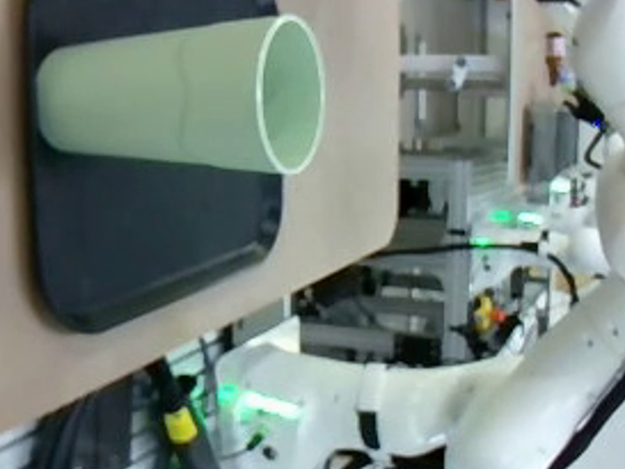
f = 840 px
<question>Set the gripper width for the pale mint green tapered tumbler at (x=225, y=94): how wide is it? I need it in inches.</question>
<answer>2.8 in</answer>
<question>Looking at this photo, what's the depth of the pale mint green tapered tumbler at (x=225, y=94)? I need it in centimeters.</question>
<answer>41.5 cm</answer>
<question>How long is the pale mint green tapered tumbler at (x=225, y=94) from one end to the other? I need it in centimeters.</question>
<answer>17.1 cm</answer>
